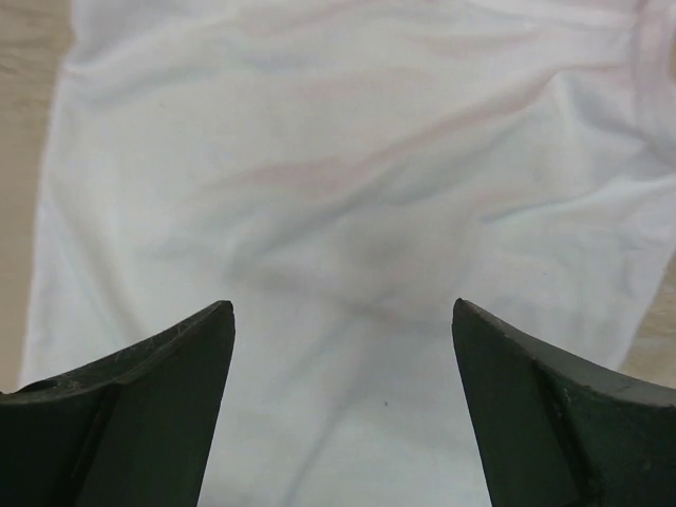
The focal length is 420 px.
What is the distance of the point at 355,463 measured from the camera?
0.23 m

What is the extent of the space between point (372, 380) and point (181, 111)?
17.4 cm

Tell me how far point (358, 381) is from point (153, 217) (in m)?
0.14

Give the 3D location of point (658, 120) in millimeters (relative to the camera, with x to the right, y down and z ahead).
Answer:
(133, -59, 174)

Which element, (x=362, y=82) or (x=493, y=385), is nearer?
(x=493, y=385)

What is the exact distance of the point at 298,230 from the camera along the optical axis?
0.22 meters

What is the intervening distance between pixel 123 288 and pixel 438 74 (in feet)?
0.67

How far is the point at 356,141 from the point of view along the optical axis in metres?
0.20

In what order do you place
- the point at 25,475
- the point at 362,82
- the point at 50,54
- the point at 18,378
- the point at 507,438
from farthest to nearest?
the point at 18,378, the point at 50,54, the point at 362,82, the point at 507,438, the point at 25,475

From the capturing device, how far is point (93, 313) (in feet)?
0.79

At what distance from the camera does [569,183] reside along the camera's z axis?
193mm

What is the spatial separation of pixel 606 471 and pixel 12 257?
0.984 ft

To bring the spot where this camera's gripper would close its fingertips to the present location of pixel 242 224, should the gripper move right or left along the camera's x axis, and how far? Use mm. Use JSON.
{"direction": "left", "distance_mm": 54}

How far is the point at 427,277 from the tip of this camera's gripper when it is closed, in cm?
7.5

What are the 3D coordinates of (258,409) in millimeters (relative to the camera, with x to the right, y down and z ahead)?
(-50, 85, 235)

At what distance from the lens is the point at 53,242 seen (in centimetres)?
23.7

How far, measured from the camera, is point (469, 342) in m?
0.13

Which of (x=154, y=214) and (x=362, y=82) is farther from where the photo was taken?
(x=154, y=214)

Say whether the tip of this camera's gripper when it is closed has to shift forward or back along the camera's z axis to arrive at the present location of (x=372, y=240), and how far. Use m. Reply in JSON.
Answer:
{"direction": "forward", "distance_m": 0.062}

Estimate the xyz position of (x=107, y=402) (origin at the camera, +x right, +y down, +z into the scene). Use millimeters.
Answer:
(-41, 24, 70)

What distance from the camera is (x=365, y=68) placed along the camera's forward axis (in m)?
0.20

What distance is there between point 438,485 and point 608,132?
0.643 ft

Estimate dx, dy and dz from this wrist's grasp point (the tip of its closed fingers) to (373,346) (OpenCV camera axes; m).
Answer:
(0.016, 0.028, 0.072)

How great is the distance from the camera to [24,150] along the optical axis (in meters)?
0.23

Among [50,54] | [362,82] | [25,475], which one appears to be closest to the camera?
[25,475]

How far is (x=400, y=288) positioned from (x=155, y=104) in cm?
16.0
